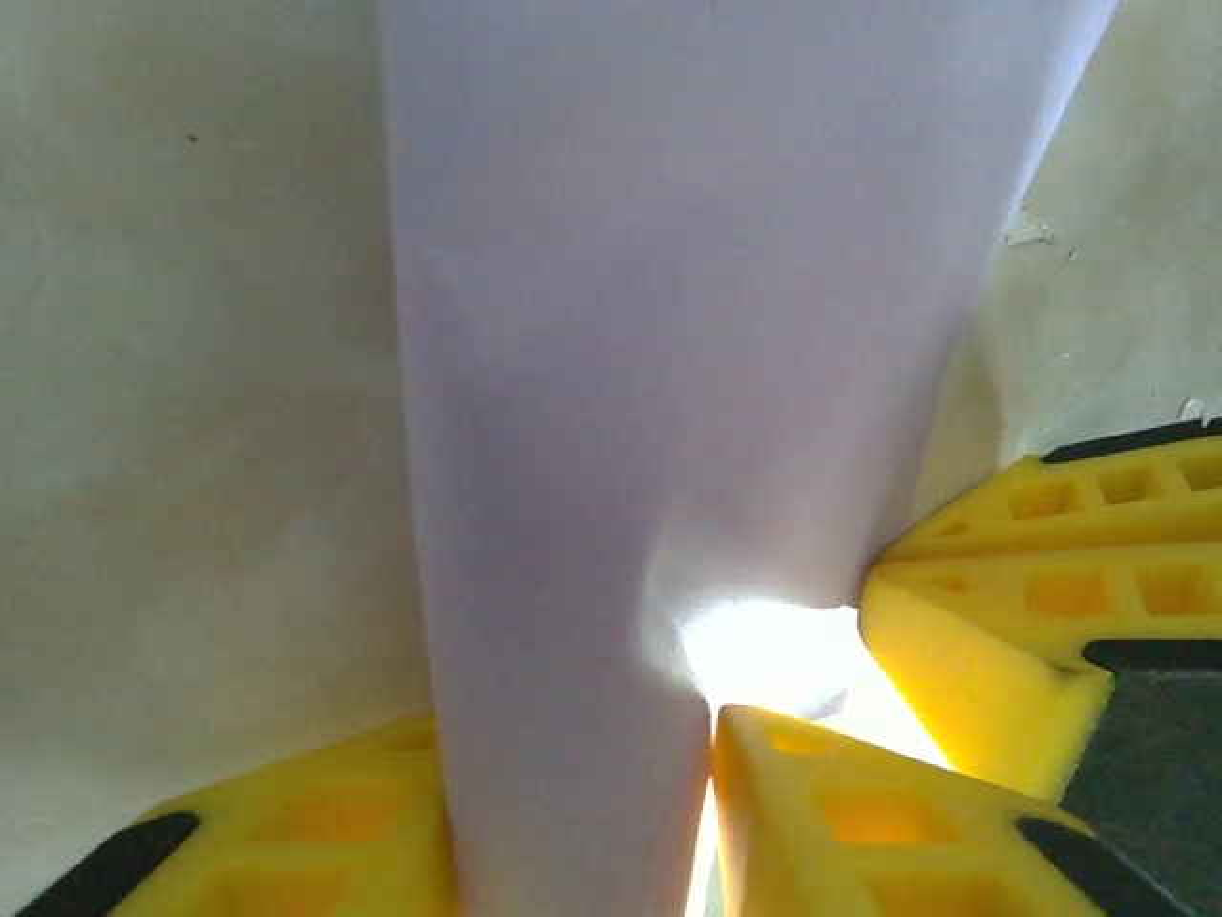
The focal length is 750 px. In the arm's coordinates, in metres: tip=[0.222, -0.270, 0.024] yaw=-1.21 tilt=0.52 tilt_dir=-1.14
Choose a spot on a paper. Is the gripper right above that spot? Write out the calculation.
Paper: at (667, 344)
Spot straight below the gripper: (605, 739)
Error right in the picture ≈ 0.011 m
Error up in the picture ≈ 0.047 m
Picture right, in the arm's axes = (cos(yaw), sin(yaw)) = (cos(-1.21), sin(-1.21)) = (0.353, -0.936)
Picture up, in the arm's axes = (-sin(yaw), cos(yaw)) = (0.936, 0.353)
Move = error right × picture right + error up × picture up = 0.011 × (0.353, -0.936) + 0.047 × (0.936, 0.353) = (0.048, 0.006) m
Goal = tip + move = (0.222, -0.270) + (0.048, 0.006) = (0.270, -0.264) m
Length of the move = √(0.048² + 0.006²) = 0.048 m
Lined up (within 0.02 m)? 0.048 ≥ 0.02, so no
